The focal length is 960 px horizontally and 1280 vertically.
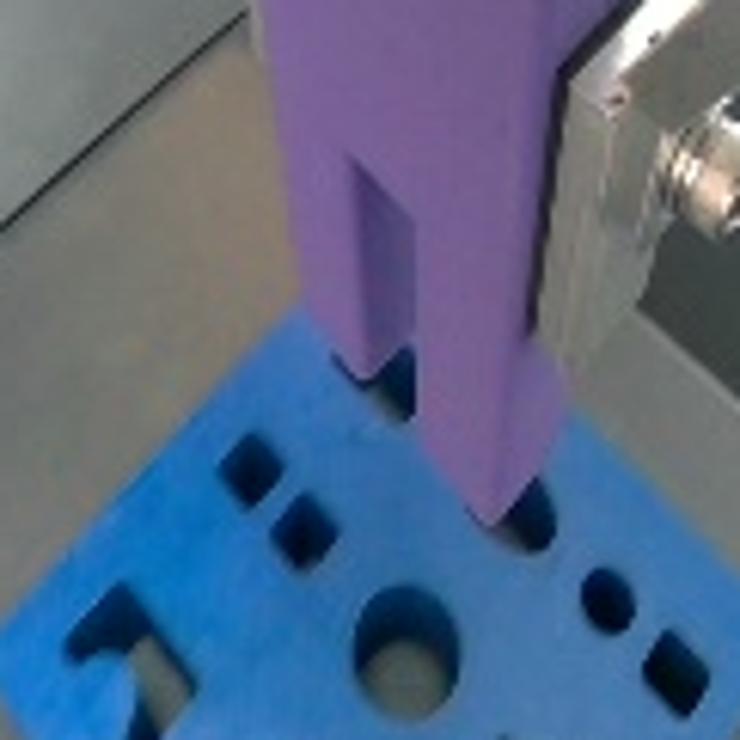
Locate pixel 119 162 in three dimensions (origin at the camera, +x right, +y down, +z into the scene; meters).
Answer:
(-0.142, -0.089, 0.543)

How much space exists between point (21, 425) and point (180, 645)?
15.1 cm

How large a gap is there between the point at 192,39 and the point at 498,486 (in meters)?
0.461

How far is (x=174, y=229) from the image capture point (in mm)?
523

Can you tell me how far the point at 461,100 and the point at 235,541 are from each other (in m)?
0.297

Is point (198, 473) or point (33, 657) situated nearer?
point (33, 657)

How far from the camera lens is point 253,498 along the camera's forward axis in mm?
440

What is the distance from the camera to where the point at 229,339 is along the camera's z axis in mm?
493

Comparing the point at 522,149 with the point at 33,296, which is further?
the point at 33,296

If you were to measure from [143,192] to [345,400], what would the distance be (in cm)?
18.2

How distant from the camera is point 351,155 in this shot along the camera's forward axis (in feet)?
0.473

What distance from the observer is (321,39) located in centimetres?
13.3

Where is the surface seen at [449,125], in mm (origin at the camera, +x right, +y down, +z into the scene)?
(10, -23, 121)

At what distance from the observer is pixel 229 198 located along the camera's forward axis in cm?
53.1

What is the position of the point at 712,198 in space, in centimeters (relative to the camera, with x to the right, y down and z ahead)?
(3.9, -1.5, 10.6)

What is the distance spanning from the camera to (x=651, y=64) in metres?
0.103

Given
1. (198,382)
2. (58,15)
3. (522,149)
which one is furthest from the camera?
(58,15)

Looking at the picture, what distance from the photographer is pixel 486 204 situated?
12.4 centimetres

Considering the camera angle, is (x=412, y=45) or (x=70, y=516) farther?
(x=70, y=516)

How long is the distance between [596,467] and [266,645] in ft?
0.490

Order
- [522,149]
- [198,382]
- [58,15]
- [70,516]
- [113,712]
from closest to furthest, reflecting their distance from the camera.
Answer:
[522,149]
[113,712]
[70,516]
[198,382]
[58,15]

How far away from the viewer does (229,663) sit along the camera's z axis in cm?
37.4

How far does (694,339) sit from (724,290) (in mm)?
29
